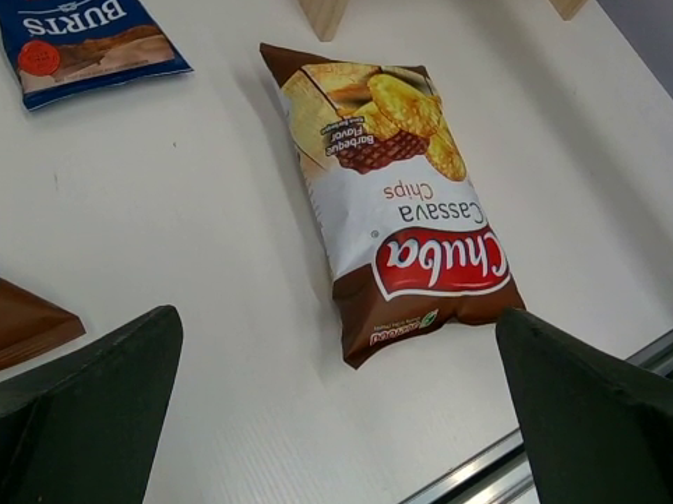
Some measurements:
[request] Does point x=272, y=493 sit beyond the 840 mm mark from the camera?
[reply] No.
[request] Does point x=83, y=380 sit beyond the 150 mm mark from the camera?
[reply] No.
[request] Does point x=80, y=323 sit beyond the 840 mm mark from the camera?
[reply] No.
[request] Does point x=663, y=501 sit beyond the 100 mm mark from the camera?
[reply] No.
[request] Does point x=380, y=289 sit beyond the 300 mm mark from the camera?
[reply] Yes.
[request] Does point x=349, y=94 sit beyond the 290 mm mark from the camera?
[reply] Yes.
